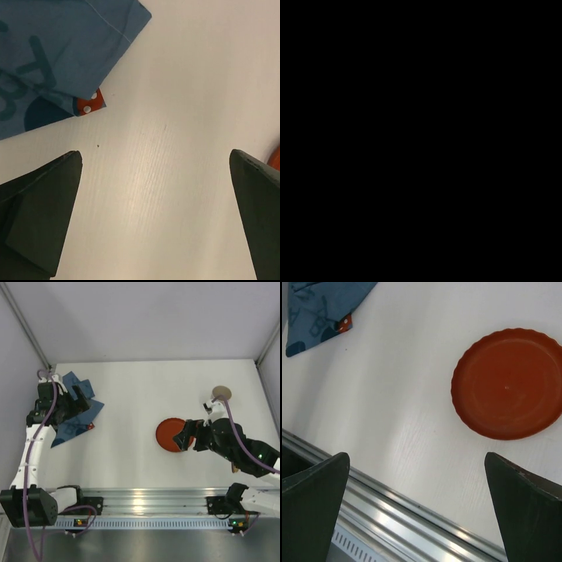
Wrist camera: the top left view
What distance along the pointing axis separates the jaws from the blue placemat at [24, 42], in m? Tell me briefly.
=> The approach-axis offset between the TCP and the blue placemat at [24, 42] is 0.142 m.
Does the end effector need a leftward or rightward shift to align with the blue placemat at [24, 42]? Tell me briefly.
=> To grasp the blue placemat at [24, 42], the jaws have to slide left.
